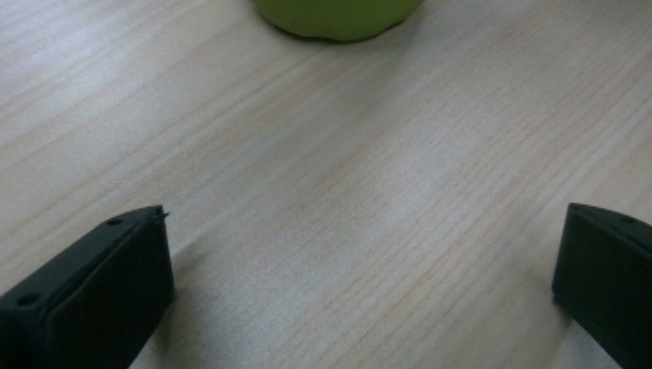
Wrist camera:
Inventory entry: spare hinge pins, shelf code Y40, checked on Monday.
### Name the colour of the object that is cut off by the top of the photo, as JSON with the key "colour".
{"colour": "green"}

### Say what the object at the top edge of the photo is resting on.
It is resting on a pale surface with a wood-grain pattern.

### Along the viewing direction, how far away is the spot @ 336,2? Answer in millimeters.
approximately 117 mm

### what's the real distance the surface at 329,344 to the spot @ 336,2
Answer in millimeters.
approximately 94 mm

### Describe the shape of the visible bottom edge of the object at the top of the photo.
Its bottom edge is rounded and slightly wavy.

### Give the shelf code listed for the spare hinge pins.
Shelf code Y40

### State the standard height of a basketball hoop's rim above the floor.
A standard basketball rim is 10 feet, or about 3.05 metres, above the floor.

